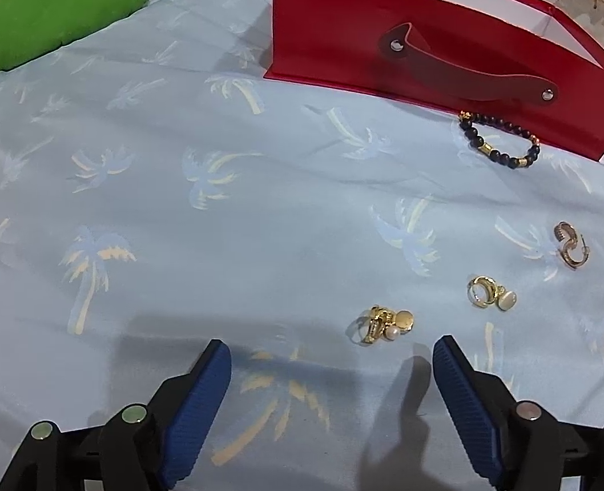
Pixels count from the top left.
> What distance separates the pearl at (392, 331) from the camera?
5.3 in, roughly.
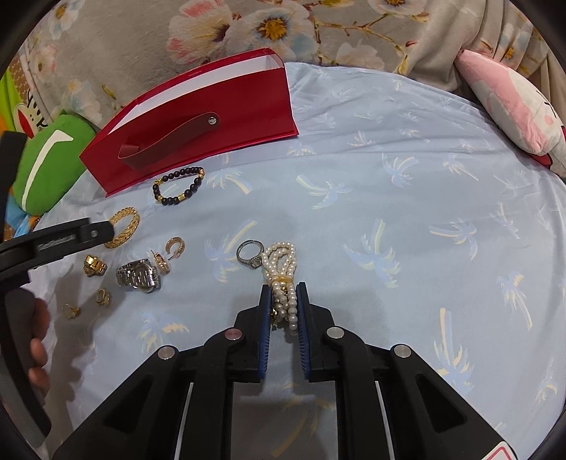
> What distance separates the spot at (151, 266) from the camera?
5.8 in, roughly.
